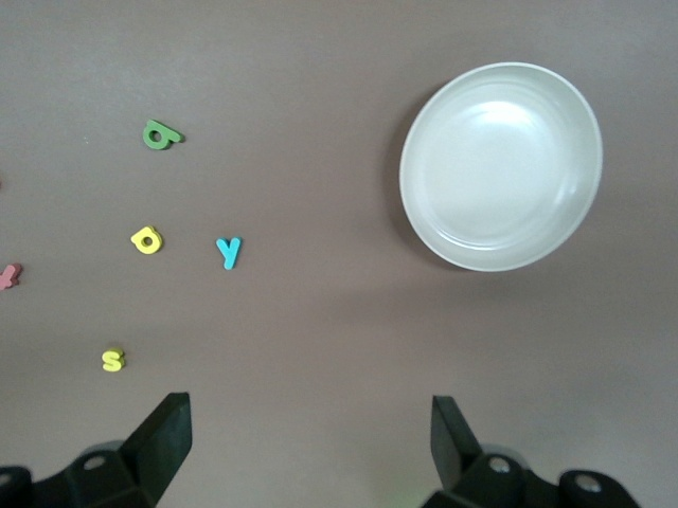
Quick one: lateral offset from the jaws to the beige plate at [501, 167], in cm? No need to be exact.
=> Something like 17cm right.
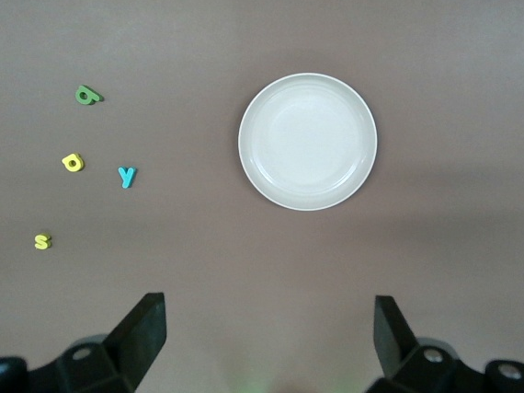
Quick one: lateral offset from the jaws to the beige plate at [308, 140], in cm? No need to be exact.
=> Something like 3cm right.
